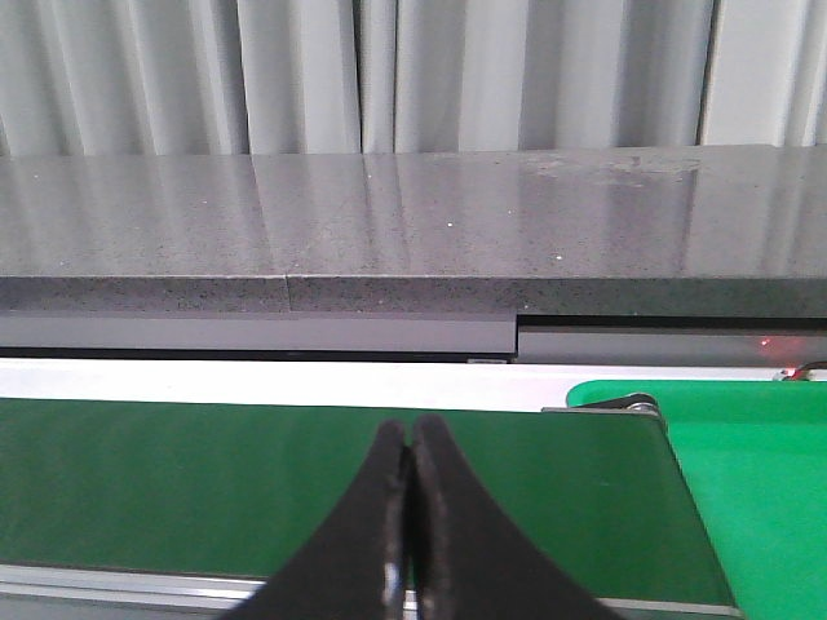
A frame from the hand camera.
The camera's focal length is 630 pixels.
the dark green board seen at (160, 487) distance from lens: 0.371 m
